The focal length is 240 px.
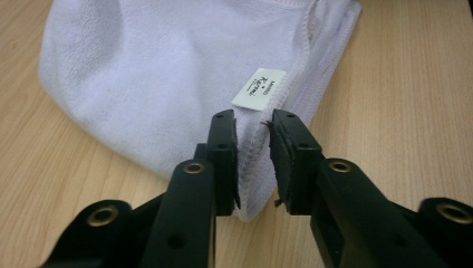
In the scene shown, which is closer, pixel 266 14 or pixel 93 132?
pixel 93 132

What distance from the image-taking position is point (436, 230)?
0.056 metres

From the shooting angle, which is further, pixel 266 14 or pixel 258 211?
pixel 266 14

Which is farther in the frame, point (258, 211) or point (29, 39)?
point (29, 39)

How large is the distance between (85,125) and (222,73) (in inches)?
3.70

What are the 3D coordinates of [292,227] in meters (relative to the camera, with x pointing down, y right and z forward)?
(0.051, 0.032, 0.132)

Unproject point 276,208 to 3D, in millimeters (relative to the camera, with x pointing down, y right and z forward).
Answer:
(41, 22, 133)

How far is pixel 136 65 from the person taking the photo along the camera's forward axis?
0.172 m

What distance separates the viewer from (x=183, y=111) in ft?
0.475

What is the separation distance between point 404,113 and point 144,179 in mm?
174

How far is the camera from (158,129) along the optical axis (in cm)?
13.8

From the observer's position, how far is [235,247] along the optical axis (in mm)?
132

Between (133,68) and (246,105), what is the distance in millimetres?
96

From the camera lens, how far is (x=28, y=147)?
188mm

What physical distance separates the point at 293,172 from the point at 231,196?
0.074ft

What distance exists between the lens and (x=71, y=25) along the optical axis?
15.5 cm

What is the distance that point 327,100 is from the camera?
0.166 m

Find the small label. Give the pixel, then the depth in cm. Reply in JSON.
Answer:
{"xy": [257, 88], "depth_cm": 13.5}
